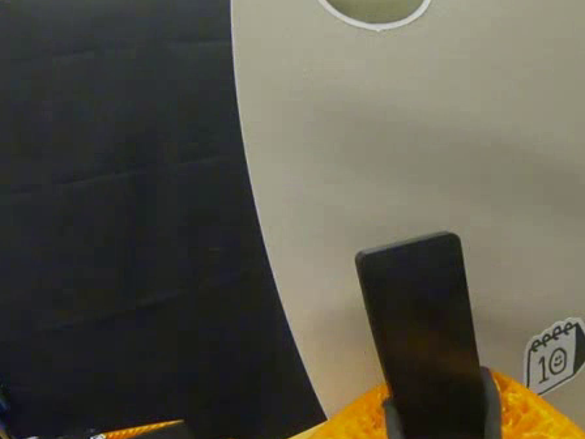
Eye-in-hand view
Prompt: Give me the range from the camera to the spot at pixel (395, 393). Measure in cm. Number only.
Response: 12

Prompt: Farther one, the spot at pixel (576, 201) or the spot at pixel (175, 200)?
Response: spot at pixel (175, 200)

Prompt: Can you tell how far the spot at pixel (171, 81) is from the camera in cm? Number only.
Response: 65

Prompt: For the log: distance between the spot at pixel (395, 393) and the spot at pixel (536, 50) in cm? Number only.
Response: 16

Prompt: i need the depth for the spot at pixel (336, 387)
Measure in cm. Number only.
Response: 14

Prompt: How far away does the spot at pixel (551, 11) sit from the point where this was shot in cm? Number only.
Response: 14

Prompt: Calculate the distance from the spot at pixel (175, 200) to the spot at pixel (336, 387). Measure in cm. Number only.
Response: 59

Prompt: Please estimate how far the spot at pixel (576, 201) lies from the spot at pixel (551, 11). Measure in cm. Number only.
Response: 10

